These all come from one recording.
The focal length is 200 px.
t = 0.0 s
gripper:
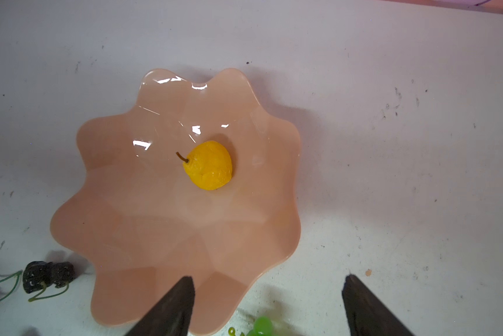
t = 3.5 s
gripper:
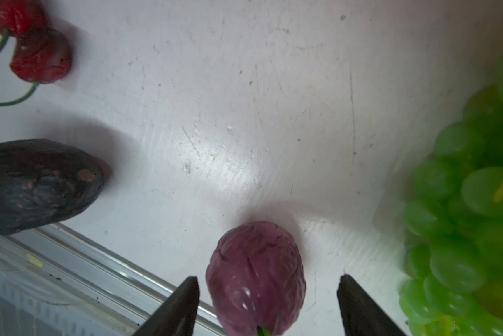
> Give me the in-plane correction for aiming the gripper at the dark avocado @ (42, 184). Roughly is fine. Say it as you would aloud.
Left by five inches, then up by one inch.
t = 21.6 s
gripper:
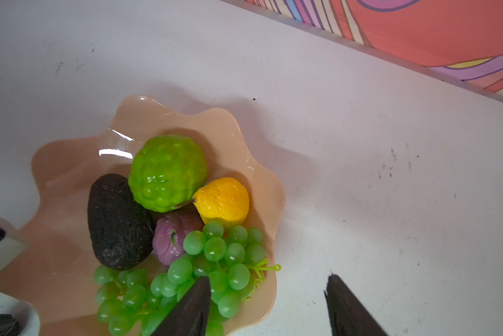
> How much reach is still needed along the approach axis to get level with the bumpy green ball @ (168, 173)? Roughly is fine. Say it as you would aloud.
Four inches.
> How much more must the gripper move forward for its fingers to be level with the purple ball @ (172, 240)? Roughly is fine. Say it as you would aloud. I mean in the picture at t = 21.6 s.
Three inches.
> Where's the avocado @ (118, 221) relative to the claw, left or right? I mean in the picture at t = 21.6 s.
Left.
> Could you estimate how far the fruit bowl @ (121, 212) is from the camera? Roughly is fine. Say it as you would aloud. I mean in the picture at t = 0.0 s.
Nine inches.
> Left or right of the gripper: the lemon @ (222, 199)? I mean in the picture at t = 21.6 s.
Left.
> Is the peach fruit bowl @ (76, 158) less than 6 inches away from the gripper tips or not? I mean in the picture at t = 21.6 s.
Nope.
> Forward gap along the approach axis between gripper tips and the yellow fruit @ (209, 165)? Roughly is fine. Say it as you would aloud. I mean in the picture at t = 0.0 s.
Five inches.
